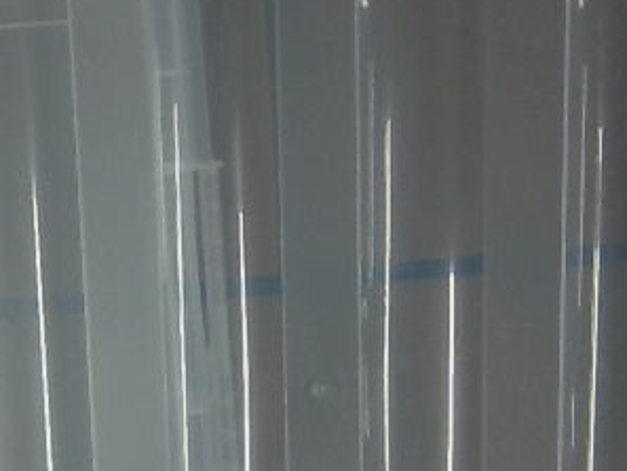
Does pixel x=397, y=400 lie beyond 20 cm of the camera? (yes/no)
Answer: Yes.
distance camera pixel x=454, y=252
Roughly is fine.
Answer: Approximately 49 cm.
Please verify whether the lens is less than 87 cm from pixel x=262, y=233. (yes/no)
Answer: Yes.
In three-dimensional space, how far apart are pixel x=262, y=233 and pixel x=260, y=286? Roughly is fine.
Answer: Approximately 3 cm.
